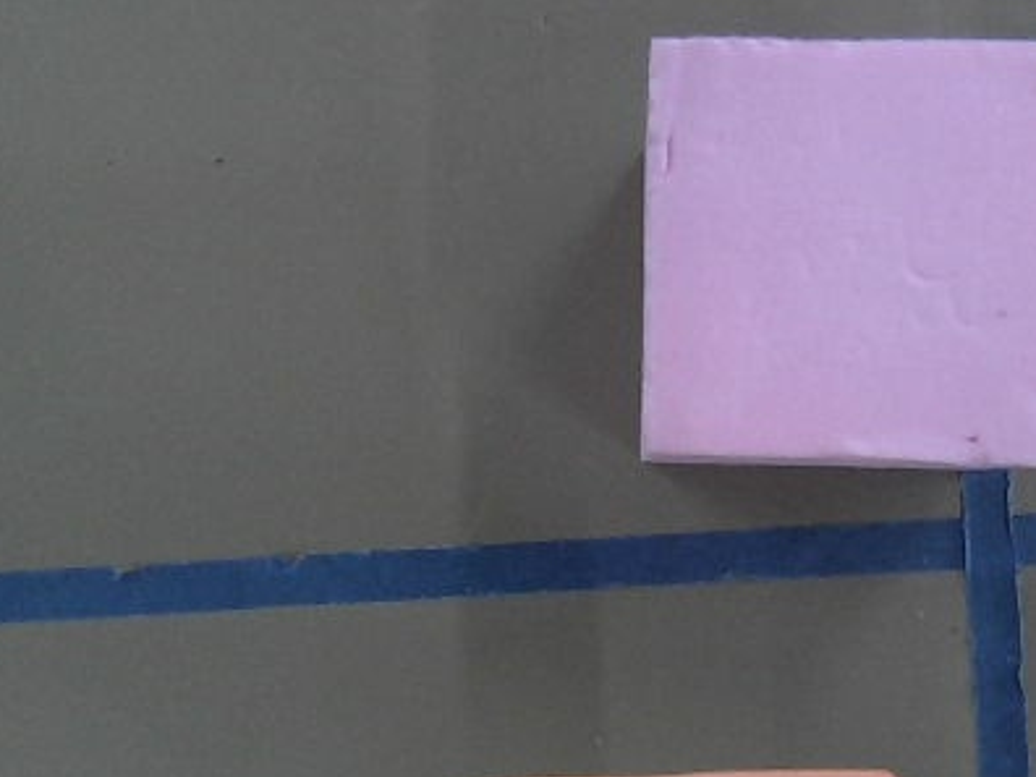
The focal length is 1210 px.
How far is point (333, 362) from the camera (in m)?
0.23
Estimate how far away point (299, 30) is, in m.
0.23
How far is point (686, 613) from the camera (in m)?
0.23
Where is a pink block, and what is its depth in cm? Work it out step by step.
Pixel: (862, 205)
Endpoints: (862, 43), (862, 464)
Apparent size = 464 - 43 = 421 px
Physical size ~ 6.0 cm
Distance from the camera = focal length * physical size / apparent size = 1210 * 6.0 / 421 = 17.2 cm
